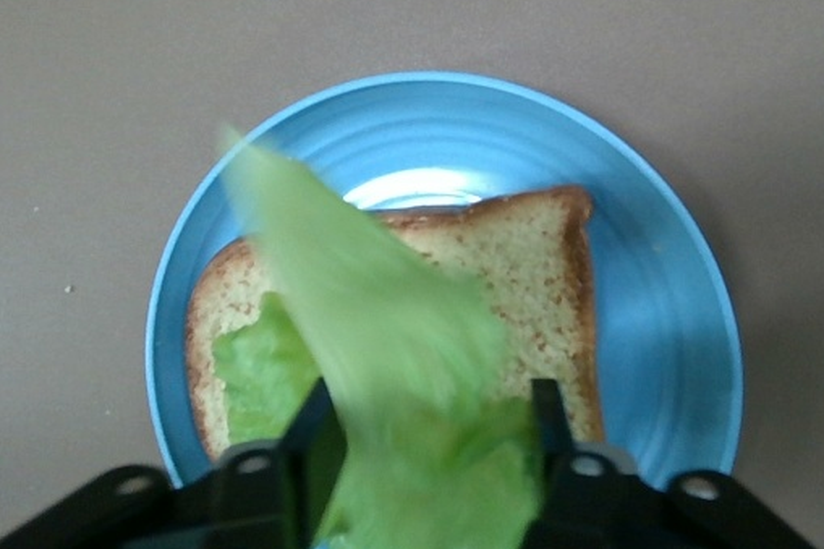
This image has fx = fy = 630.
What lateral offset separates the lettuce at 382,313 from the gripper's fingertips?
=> For the lettuce at 382,313: 14 millimetres to the left.
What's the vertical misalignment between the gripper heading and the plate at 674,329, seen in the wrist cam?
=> 7 millimetres up in the wrist view.
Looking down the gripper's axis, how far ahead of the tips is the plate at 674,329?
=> The plate at 674,329: 43 millimetres.
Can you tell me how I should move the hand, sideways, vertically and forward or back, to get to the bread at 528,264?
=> 25 millimetres to the right, 31 millimetres up and 37 millimetres forward, gripper frame.
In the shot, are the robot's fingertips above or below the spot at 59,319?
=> The robot's fingertips appear below the spot at 59,319 in the shot.
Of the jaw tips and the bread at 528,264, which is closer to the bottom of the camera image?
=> The jaw tips are nearer the bottom of the camera image than the bread at 528,264.
